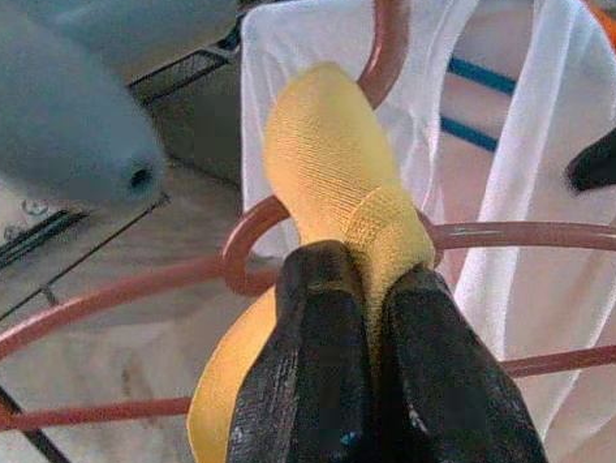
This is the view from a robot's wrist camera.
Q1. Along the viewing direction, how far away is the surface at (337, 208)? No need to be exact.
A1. Roughly 0.10 metres.

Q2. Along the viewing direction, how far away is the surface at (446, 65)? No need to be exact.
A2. Roughly 0.28 metres.

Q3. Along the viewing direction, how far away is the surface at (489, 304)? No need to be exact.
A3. Roughly 0.33 metres.

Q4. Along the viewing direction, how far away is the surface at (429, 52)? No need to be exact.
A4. Roughly 0.28 metres.

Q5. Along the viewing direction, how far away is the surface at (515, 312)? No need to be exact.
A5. Roughly 0.33 metres.

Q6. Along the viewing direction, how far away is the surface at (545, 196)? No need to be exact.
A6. Roughly 0.28 metres.

